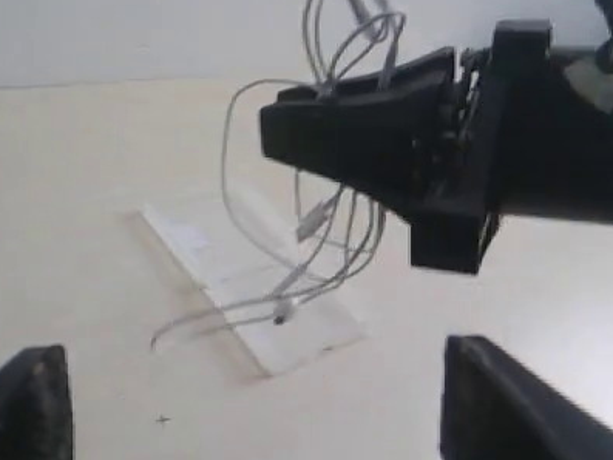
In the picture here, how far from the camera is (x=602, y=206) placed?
263 millimetres

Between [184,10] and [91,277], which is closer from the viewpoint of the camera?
[91,277]

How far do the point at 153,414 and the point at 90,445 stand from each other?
0.153ft

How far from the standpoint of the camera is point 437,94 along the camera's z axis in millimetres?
268

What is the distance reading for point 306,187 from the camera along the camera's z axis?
74.6cm

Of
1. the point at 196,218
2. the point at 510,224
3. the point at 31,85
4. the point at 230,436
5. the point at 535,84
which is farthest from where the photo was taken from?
the point at 510,224

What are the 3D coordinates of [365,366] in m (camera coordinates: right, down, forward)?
(0.044, 0.104, 0.592)

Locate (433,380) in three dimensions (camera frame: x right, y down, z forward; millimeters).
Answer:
(97, 116, 606)

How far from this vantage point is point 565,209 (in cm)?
26.9

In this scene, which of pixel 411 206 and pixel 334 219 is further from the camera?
pixel 334 219

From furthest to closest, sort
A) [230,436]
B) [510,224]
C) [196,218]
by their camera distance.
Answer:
[510,224] > [196,218] > [230,436]

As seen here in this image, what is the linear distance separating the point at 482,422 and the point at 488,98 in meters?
0.180

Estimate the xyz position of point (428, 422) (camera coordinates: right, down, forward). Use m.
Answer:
(0.088, 0.139, 0.572)

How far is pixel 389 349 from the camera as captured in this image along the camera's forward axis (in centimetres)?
61.6

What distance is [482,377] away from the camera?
0.340ft

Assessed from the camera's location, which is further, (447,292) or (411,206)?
(447,292)

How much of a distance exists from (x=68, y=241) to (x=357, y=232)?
10.68 inches

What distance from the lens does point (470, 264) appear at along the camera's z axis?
0.261 m

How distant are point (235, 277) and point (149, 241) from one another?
7.6cm

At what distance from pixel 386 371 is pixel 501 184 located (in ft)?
1.142

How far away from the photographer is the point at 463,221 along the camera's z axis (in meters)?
0.253

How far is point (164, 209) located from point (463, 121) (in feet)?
1.382

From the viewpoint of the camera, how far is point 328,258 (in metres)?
0.674
